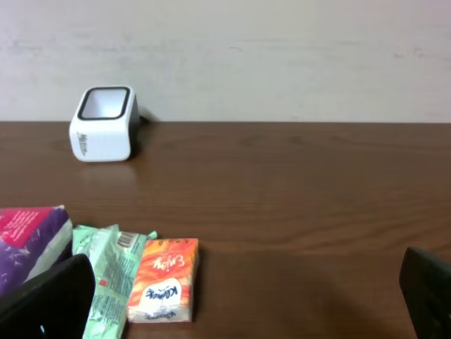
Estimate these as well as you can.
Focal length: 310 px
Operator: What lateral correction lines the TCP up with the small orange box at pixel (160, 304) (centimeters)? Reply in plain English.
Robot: It's 6.5 cm to the left.
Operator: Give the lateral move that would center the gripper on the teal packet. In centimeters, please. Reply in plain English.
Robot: Close to 12.1 cm to the left.
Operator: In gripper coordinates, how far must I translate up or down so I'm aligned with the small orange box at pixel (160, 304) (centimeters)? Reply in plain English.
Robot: Move 12.6 cm down.
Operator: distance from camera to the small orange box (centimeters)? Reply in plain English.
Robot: That's 23.9 cm.
